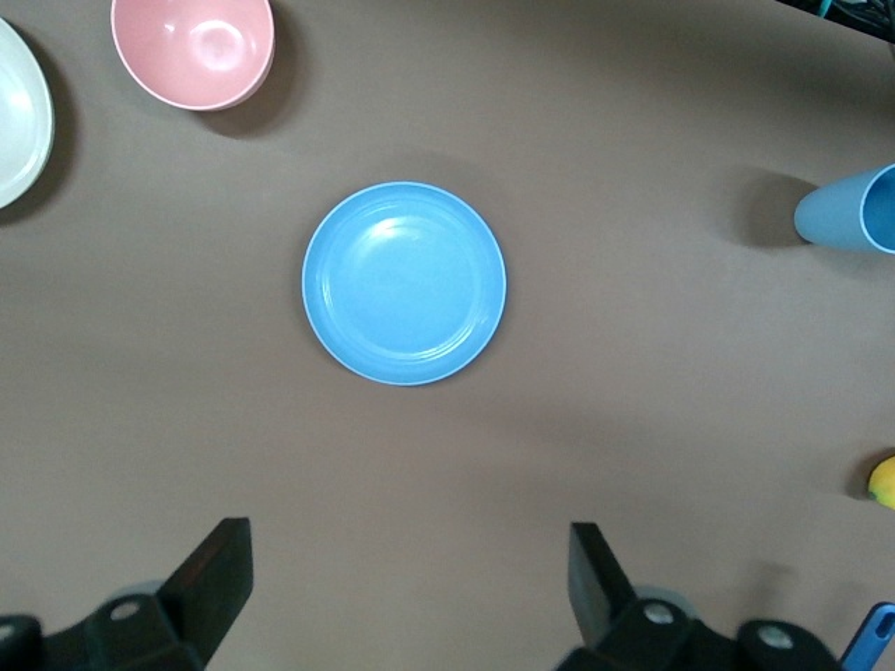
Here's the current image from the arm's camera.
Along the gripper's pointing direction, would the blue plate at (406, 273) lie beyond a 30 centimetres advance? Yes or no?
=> Yes
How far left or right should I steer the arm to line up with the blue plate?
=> Left: 3.0 centimetres
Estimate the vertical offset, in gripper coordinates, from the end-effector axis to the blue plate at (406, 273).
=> Up: 8.0 centimetres
